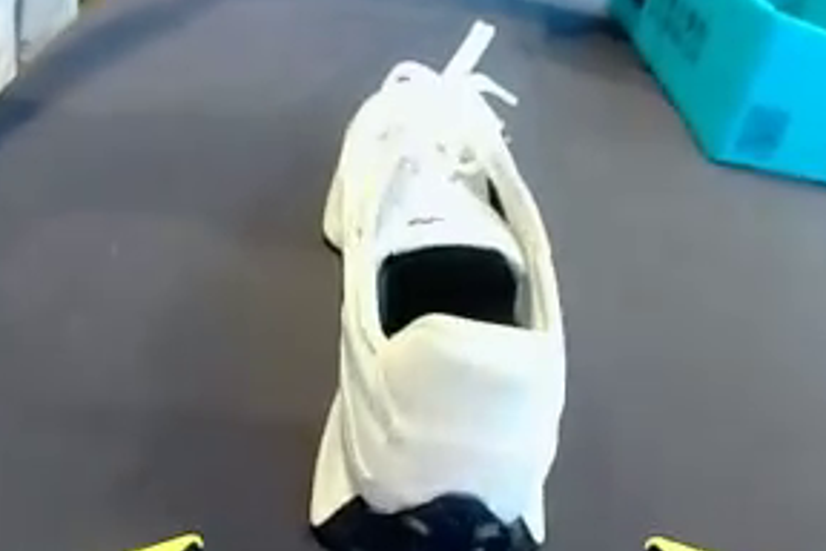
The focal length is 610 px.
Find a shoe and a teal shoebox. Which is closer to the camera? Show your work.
Shoe: at (440, 434), depth ≈ 15.6 cm
Teal shoebox: at (793, 81), depth ≈ 37.9 cm
Compare the depths: 15.6 < 37.9
Answer: shoe
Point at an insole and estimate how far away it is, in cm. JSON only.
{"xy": [466, 282], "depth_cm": 21.7}
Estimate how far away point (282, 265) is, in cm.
32.1
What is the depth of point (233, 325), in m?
0.291
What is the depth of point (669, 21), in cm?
50.0
